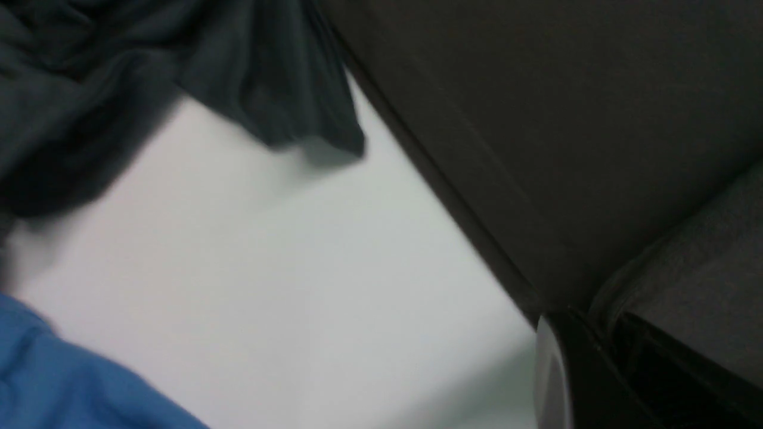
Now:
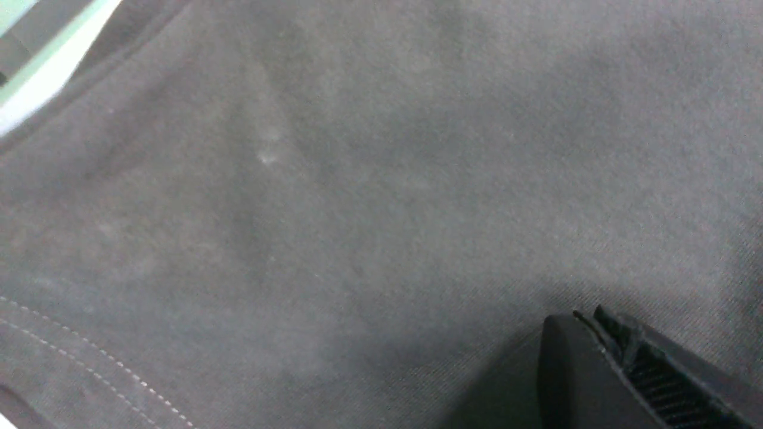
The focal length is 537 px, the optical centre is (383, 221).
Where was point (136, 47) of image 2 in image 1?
out of view
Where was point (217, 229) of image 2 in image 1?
out of view
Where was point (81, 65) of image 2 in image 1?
out of view
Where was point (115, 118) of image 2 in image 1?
out of view
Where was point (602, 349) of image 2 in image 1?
on the gripper
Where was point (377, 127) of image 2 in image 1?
out of view
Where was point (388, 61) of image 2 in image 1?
out of view
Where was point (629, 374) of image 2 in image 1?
on the gripper
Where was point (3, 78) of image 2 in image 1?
out of view
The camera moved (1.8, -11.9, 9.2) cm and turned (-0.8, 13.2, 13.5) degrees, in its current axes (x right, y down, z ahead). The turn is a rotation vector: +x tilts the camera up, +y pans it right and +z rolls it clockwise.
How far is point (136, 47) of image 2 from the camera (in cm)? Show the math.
Same point in image 1: out of view, so can't triangulate
Estimated depth ≈ 14.8 cm
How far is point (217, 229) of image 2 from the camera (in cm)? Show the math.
Same point in image 1: out of view, so can't triangulate
Estimated depth ≈ 14.9 cm
